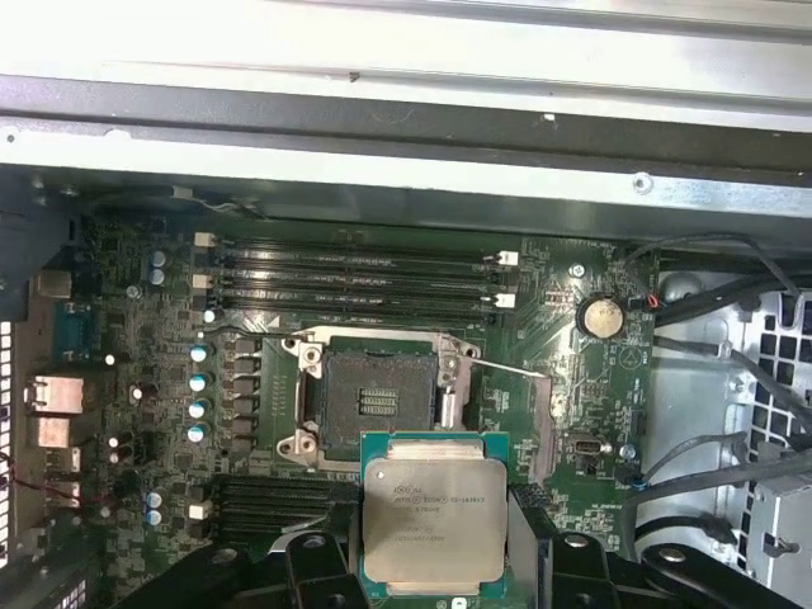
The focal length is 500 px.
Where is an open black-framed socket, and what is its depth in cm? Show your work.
Location: (378, 404)
Endpoints: (292, 386), (472, 393)
Size in the image = √((472 − 292)² + (393 − 386)²) = 180 px
True size ≈ 9.2 cm
Depth = focal length × true size / size in the image = 500 × 9.2 / 180 = 25.6 cm
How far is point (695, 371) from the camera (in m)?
0.283
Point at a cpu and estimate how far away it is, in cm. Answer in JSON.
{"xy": [433, 513], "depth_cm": 14.6}
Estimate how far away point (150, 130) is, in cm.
10.9
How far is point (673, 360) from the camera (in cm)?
28.3
